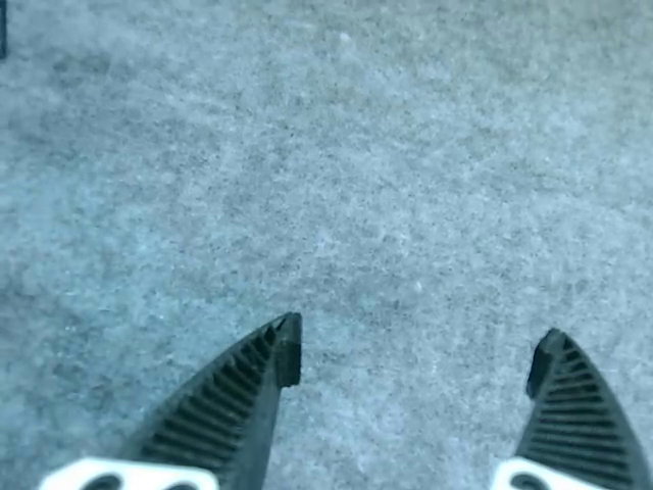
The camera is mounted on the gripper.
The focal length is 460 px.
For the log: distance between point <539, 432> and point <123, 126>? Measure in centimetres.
It's about 16.5 cm.

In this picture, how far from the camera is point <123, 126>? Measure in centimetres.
I'd estimate 17.2 cm.

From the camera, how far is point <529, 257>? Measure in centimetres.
I'd say 17.7 cm.

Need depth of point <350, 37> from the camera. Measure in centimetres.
The camera is 20.1 cm from point <350, 37>.

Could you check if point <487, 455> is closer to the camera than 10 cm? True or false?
False.

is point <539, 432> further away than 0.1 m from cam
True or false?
False.

